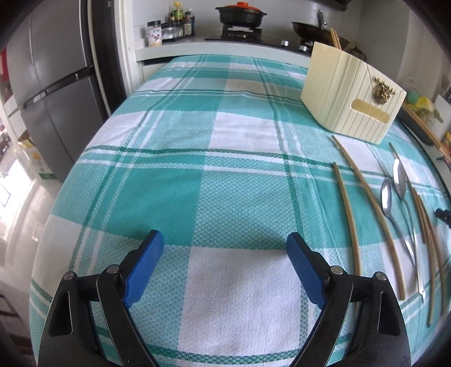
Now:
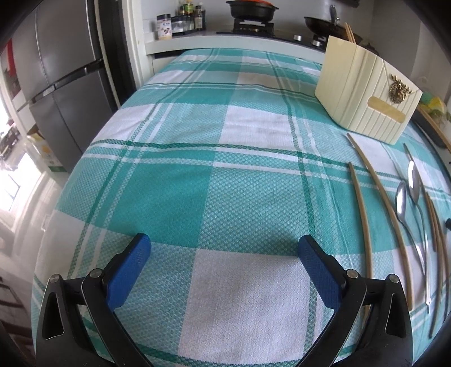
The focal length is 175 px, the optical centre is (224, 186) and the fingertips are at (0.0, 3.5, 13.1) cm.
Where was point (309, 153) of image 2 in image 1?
[294, 156]
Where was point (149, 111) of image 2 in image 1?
[141, 118]
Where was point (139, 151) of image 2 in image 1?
[132, 156]
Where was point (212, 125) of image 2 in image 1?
[202, 131]
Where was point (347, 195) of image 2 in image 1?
[332, 193]
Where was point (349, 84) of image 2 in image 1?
[333, 88]
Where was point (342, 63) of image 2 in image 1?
[327, 68]
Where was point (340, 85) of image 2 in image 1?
[325, 89]
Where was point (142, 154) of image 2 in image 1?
[136, 159]
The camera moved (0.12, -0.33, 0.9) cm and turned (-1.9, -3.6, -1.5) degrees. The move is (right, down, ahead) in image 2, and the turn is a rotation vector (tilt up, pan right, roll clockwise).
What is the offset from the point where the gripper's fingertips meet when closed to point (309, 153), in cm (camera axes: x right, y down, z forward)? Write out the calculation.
In image 1: (294, 156)
Lens distortion: too large to triangulate
Depth by eye: about 16.1 cm
Right of the camera: about 8.7 cm
Down from the camera: about -3.4 cm
Offset = (right, down, depth) - fingertips = (8.7, -3.4, 16.1) - (0.0, 3.5, 13.1) = (8.7, -6.9, 3.0) cm
If I closed now, would that point be between the fingertips? no
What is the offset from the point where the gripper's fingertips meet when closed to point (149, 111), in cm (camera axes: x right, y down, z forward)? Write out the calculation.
In image 1: (141, 118)
Lens distortion: too large to triangulate
Depth by eye: about 20.3 cm
Right of the camera: about -10.0 cm
Down from the camera: about -10.0 cm
Offset = (right, down, depth) - fingertips = (-10.0, -10.0, 20.3) - (0.0, 3.5, 13.1) = (-10.0, -13.5, 7.2) cm
If I closed now, would that point be between the fingertips? no
